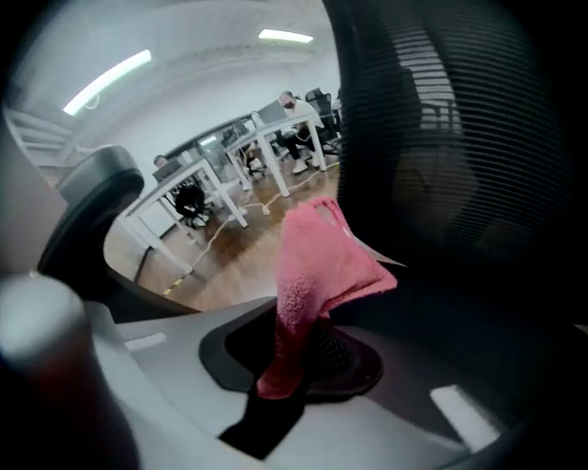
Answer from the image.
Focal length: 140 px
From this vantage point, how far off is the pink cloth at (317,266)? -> 0.3 ft
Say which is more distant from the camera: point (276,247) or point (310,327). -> point (276,247)
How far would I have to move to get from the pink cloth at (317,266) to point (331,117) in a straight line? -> 8.9 ft
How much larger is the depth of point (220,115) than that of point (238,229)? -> 3.0 ft
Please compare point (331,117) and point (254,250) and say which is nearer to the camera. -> point (254,250)
